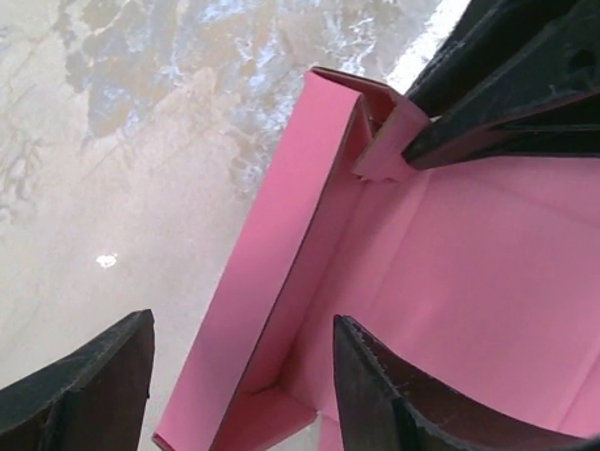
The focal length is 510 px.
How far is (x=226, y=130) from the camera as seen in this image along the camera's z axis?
0.233 m

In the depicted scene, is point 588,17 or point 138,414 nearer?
point 588,17

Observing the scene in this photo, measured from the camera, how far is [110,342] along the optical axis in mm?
111

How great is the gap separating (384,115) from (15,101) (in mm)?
209

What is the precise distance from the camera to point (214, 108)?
23.4 centimetres

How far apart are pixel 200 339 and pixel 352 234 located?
0.280 ft

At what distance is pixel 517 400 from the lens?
198 mm

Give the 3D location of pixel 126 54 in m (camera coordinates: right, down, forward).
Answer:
(-0.084, -0.082, 0.243)

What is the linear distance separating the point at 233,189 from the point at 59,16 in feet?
0.417

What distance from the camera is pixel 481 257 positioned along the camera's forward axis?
0.199 m

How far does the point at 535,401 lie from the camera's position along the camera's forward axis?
197 millimetres

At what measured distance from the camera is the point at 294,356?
0.739 ft

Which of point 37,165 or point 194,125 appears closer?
point 194,125

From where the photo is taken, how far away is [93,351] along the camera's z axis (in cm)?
10.5

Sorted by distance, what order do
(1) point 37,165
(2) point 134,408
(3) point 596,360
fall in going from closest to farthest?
(2) point 134,408 → (3) point 596,360 → (1) point 37,165

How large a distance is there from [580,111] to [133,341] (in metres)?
0.131

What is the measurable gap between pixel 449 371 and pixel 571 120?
0.107 meters

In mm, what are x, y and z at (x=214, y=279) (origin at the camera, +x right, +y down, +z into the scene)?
(-40, 25, 238)

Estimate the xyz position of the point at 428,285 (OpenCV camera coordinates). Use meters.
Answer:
(0.051, 0.024, 0.206)

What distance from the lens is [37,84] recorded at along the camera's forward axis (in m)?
0.256

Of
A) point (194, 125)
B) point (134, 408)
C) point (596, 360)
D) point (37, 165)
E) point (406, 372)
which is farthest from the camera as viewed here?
point (37, 165)

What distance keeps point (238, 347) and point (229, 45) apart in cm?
14.4

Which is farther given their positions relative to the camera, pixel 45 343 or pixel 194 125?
pixel 45 343
